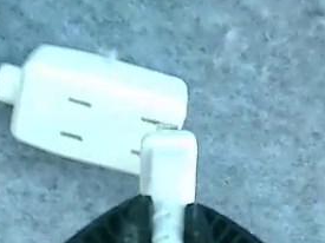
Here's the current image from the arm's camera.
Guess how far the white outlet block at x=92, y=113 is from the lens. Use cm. About 16.0 cm.
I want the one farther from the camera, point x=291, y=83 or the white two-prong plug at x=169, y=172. My answer is point x=291, y=83.
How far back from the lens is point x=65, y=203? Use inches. 7.8 in from the camera.
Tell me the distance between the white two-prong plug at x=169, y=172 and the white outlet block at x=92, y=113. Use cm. Roughly 3.8 cm in a straight line.
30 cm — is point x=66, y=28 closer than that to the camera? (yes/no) Yes.
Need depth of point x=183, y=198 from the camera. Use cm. Roughly 13.3 cm from the viewpoint.
